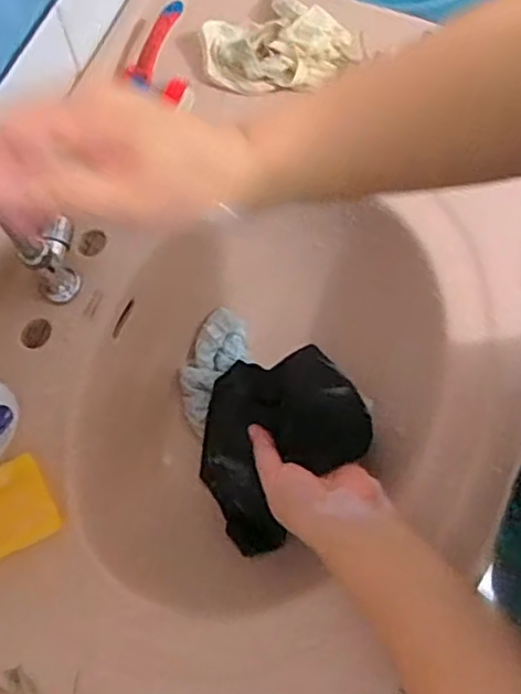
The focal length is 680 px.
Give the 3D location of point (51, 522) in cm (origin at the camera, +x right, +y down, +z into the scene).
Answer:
(-16.4, 13.8, 52.7)

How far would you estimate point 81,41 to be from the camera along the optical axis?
1.965 feet

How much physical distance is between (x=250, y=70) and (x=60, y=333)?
0.986 feet

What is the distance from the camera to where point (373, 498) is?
1.568ft

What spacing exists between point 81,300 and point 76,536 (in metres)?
0.201

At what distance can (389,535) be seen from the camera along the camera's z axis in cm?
44.4

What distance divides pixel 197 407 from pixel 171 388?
3.2cm

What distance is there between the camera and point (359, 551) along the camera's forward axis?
444mm

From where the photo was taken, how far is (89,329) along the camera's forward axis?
0.603 m

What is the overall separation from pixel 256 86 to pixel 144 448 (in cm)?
35.4

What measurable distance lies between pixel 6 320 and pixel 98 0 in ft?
0.960

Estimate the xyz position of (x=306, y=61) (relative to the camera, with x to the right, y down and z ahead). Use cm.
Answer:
(4.2, -26.6, 63.6)

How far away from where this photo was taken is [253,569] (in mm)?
592

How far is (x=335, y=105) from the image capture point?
325mm

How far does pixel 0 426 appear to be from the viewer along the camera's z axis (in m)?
0.514

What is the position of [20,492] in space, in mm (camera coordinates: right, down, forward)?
(-190, 116, 533)

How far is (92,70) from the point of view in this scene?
62.4 cm
